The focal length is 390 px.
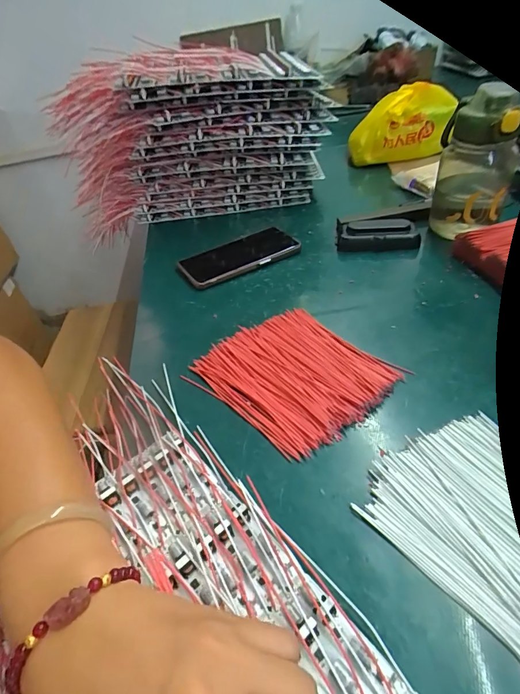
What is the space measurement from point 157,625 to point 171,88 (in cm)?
60.9

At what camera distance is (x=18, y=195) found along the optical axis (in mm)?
1331

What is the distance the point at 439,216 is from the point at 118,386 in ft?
1.55

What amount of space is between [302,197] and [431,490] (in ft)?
1.70

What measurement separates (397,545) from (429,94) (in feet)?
2.34

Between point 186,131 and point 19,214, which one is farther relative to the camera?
point 19,214

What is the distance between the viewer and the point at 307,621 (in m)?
0.21

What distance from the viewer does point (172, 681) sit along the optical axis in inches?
5.69

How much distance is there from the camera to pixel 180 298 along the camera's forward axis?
489 millimetres

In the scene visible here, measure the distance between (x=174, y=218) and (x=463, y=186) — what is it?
17.48 inches

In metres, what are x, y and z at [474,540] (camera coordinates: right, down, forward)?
(0.135, 0.122, 0.247)

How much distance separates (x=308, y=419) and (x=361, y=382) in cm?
6.1

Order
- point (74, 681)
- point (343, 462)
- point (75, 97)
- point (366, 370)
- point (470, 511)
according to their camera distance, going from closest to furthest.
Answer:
point (74, 681) → point (470, 511) → point (343, 462) → point (366, 370) → point (75, 97)

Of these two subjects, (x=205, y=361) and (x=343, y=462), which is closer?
(x=343, y=462)

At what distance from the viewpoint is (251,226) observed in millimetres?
659

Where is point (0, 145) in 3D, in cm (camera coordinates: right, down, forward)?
(-77.0, -59.8, 116.3)

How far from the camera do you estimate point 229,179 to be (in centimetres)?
63.8

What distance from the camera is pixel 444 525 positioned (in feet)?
0.84

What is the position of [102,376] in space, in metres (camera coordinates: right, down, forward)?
(-0.166, 0.031, 0.414)

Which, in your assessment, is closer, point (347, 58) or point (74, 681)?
point (74, 681)

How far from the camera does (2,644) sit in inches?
8.93

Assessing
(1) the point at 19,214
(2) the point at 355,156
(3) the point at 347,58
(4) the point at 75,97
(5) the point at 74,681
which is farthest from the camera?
(1) the point at 19,214

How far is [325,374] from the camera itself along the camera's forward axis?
1.168 feet
